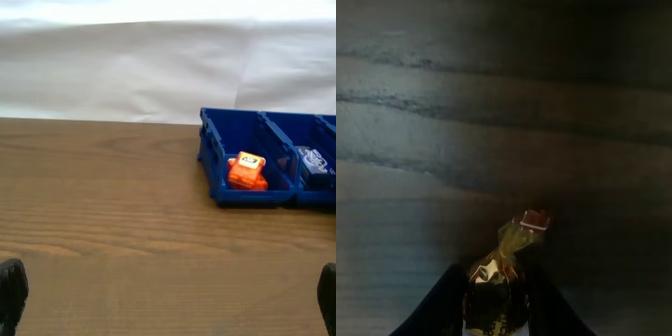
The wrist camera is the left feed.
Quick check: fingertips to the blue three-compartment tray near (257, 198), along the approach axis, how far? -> 26.3 cm ahead.
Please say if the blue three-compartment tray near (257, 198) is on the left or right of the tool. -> Looks like right.
